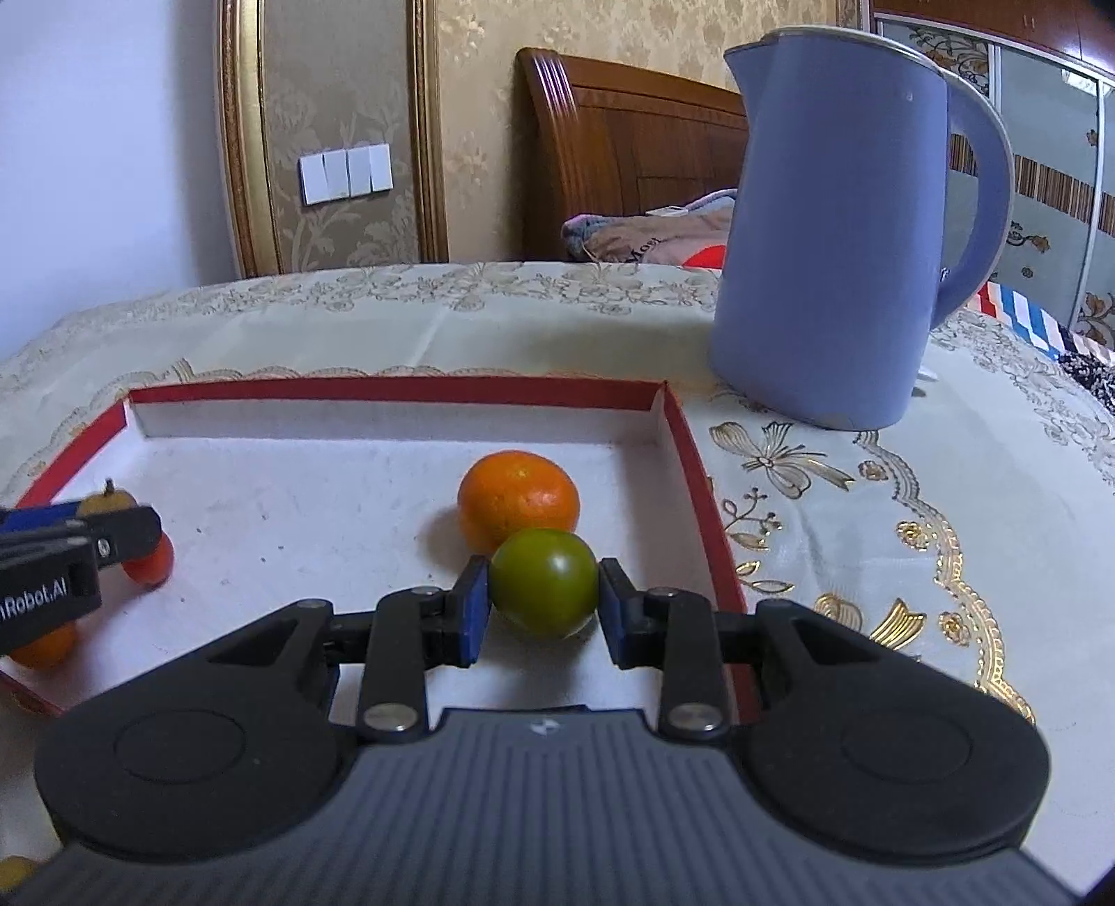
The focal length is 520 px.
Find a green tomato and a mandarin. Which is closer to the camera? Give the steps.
Green tomato: pixel (543, 586), depth ≈ 12.7 cm
Mandarin: pixel (509, 492), depth ≈ 17.7 cm
Depths: 12.7 < 17.7
Closer to the camera: green tomato
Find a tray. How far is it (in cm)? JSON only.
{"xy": [292, 488], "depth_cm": 22.5}
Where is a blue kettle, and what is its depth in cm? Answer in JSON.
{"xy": [834, 294], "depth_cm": 24.3}
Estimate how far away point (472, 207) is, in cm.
103.7
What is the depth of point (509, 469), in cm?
18.3
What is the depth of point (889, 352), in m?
0.249
